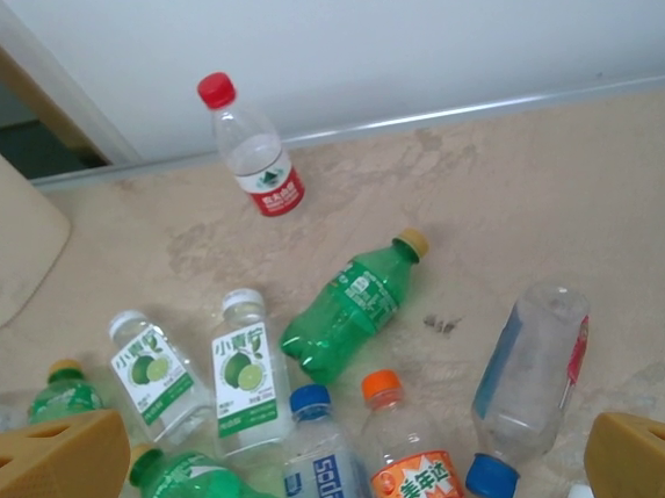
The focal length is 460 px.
**Viewing this photo on a small screen that starts at the top and scrolls down, which of the orange label at (418, 491) or the green bottle at (359, 301) comes into view last?**
the orange label

**If the green bottle at (359, 301) were nudged slightly leftward in the image, would it get farther sideways from the soda bottle at (532, 373)?**
yes

**If you pan a magnifier upward starting at the photo's bottom edge, which of the green bottle at (359, 301) or the orange label at (418, 491) does it pass over first?**
the orange label

**Which vertical edge of the frame is the closest one to the soda bottle at (532, 373), right or left?**
right

**Sweeping upward from the bottom border of the picture, would the soda bottle at (532, 373) be reached after the blue-capped bottle at (327, 486)?**
yes

